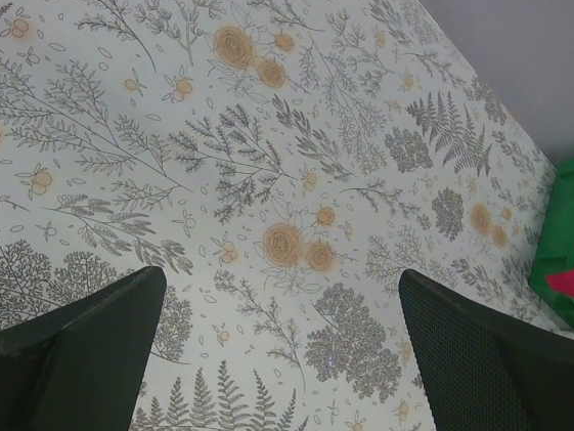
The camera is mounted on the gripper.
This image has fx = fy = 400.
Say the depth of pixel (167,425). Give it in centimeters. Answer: 28.5 cm
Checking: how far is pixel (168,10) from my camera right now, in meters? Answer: 0.336 m
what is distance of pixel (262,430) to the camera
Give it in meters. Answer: 0.320 m
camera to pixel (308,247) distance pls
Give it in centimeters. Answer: 36.9 cm
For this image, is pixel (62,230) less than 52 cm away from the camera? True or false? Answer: true
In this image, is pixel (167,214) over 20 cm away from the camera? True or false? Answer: true
